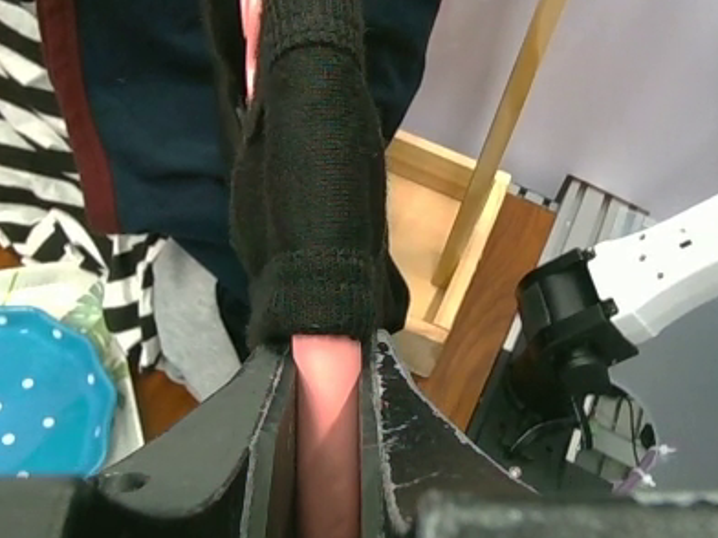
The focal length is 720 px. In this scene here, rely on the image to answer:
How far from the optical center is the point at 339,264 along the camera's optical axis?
0.384 ft

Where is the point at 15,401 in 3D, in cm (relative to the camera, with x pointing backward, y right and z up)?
(-52.2, -24.7, -9.5)

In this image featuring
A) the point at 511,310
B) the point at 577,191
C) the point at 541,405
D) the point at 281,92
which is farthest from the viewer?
the point at 577,191

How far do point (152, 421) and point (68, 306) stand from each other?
5.01 inches

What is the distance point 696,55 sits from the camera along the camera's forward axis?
65.5 centimetres

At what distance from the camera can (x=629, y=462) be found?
58.9 cm

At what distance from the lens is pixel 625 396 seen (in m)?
0.625

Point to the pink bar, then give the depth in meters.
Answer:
(321, 482), 0.111 meters

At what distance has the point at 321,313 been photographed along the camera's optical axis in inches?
4.55

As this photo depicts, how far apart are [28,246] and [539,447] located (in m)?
0.459

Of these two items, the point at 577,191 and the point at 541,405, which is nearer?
the point at 541,405

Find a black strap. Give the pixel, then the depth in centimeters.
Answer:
[310,183], 11.8 centimeters

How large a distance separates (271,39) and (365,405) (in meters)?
0.065

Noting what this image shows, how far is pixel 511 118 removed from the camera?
54.0 centimetres

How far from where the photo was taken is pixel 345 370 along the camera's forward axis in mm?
116

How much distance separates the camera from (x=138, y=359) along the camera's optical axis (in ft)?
1.808

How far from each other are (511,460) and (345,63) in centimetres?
50.2

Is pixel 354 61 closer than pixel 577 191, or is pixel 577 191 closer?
pixel 354 61

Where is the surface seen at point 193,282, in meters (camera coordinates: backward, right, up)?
(-0.511, -0.117, -0.009)
